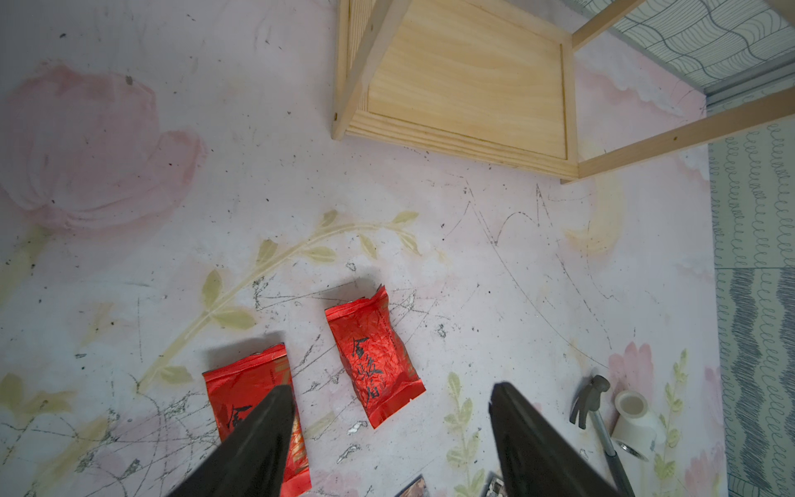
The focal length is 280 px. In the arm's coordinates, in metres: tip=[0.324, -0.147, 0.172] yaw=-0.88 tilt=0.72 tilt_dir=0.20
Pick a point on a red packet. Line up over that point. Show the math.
Red packet: at (387, 384)
Where the gripper would land: (322, 333)
Error right in the picture ≈ 0.049 m
Error up in the picture ≈ -0.037 m
Picture right, in the arm's axes = (cos(yaw), sin(yaw)) = (cos(-0.88), sin(-0.88)) = (0.637, -0.771)
Picture up, in the arm's axes = (-sin(yaw), cos(yaw)) = (0.771, 0.637)
Move = error right × picture right + error up × picture up = 0.049 × (0.637, -0.771) + (-0.037) × (0.771, 0.637) = (0.003, -0.061) m
New position = tip + move = (0.324, -0.147) + (0.003, -0.061) = (0.327, -0.208) m
Distance to move = √(0.003² + (-0.061)²) = 0.061 m
Already lined up (within 0.02 m)? 0.061 ≥ 0.02, so no
